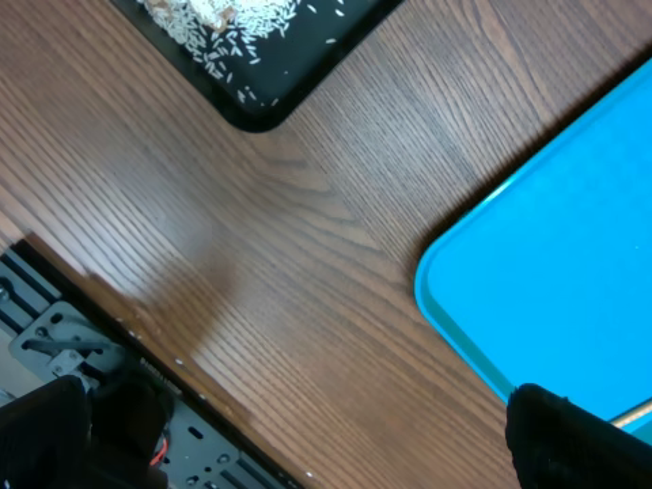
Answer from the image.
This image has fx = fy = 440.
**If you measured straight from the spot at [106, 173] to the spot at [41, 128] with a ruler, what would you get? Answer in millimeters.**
54 millimeters

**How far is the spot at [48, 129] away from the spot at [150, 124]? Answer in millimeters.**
75 millimeters

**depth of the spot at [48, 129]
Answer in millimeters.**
308 millimeters

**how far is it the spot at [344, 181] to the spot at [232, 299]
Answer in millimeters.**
133 millimeters

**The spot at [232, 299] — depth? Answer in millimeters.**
362 millimeters

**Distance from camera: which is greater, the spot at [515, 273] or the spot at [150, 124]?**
The spot at [515, 273]

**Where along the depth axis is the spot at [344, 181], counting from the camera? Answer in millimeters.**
337 millimeters

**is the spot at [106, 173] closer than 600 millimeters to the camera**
Yep

